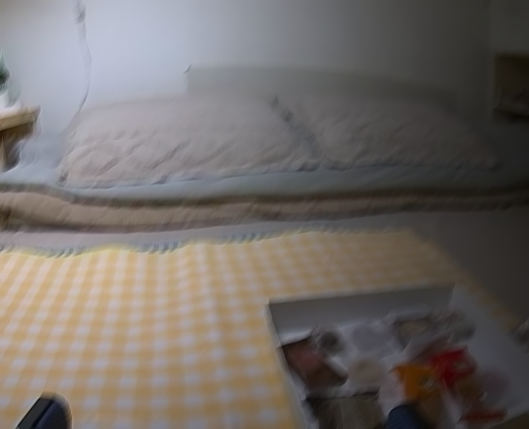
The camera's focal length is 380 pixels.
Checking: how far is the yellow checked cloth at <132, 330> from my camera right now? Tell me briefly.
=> Around 52.2 centimeters.
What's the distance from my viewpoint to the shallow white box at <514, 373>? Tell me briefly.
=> Roughly 43.6 centimeters.
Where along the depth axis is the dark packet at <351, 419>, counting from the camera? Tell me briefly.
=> About 34.2 centimeters.
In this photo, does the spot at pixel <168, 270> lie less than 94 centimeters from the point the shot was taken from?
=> Yep
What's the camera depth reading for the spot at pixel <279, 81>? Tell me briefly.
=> Looks like 139.3 centimeters.
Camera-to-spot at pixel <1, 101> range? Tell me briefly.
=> Estimated at 96.8 centimeters.
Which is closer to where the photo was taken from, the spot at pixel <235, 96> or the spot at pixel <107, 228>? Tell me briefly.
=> Closer: the spot at pixel <107, 228>
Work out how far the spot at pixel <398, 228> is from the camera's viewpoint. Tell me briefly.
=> 92.7 centimeters from the camera.
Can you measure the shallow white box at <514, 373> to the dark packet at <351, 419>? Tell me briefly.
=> Somewhere around 29.0 centimeters.
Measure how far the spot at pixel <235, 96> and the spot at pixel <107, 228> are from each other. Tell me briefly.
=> Estimated: 65.7 centimeters.
